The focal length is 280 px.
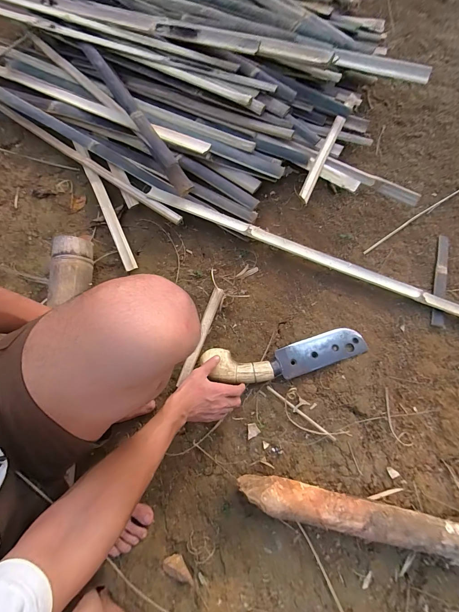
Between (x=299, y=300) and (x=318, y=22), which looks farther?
(x=318, y=22)

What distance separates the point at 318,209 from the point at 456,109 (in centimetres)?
54.2

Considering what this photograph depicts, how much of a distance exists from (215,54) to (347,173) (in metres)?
0.450

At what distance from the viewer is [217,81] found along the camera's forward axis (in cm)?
72.6

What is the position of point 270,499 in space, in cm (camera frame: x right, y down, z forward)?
(7.6, 36.4, 52.8)

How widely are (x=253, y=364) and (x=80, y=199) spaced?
2.100 ft

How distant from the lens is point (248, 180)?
71.8 cm

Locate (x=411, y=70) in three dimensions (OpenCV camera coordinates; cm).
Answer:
(45.1, -58.3, 69.4)

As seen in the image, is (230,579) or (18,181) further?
(18,181)

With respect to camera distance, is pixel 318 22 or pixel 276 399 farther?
pixel 318 22

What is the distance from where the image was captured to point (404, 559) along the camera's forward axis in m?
0.565

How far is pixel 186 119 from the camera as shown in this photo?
2.455 feet

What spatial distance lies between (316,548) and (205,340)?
48.5 cm

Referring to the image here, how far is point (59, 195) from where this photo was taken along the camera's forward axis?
2.536 feet

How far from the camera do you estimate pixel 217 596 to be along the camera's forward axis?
54.8 cm

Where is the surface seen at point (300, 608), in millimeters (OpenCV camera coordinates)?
(136, 580, 540)

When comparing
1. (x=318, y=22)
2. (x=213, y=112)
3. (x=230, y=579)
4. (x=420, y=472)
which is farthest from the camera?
(x=318, y=22)

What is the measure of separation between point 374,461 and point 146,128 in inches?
36.53

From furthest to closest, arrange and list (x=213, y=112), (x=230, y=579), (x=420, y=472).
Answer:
(x=213, y=112), (x=420, y=472), (x=230, y=579)

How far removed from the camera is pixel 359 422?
24.63 inches

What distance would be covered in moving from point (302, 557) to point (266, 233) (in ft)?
2.281

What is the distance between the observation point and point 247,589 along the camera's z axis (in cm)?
55.1

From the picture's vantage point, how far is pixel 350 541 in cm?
57.7
